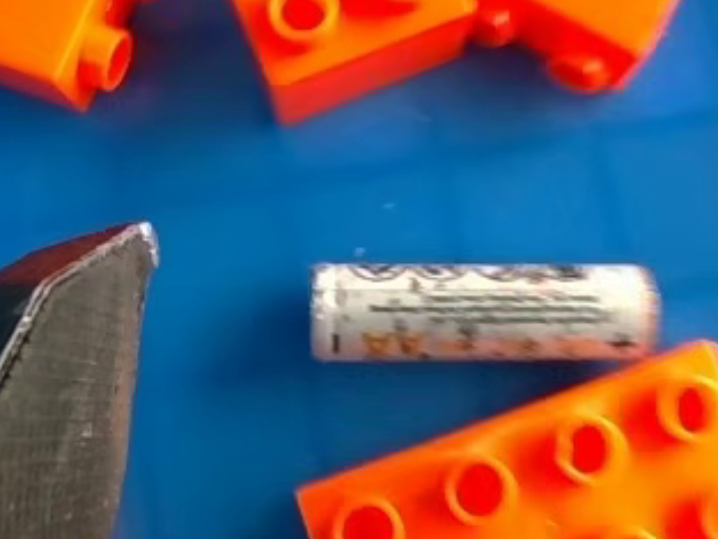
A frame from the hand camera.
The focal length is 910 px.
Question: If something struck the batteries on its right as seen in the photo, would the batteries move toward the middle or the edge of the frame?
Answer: the middle

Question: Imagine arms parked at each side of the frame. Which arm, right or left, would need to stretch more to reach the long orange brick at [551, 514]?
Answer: left

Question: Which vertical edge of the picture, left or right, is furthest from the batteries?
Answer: left

